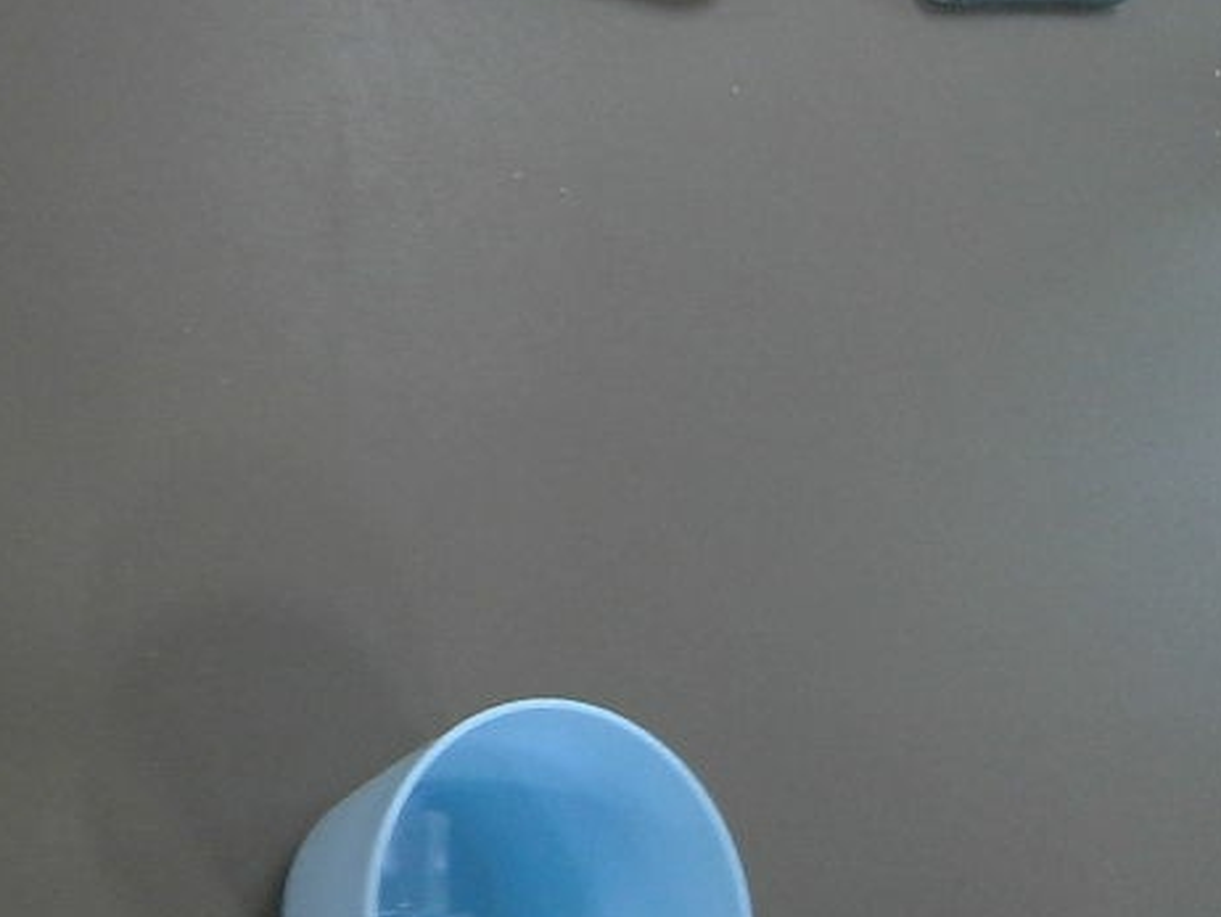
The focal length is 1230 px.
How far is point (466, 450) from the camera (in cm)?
33.0
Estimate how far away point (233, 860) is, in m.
0.274
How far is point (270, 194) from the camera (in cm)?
34.0
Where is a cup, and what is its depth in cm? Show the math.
Pixel: (516, 883)
Edge pixels: (292, 864), (741, 864)
Apparent size = 741 - 292 = 449 px
Physical size ~ 9.5 cm
Depth = focal length * physical size / apparent size = 1230 * 9.5 / 449 = 26.0 cm
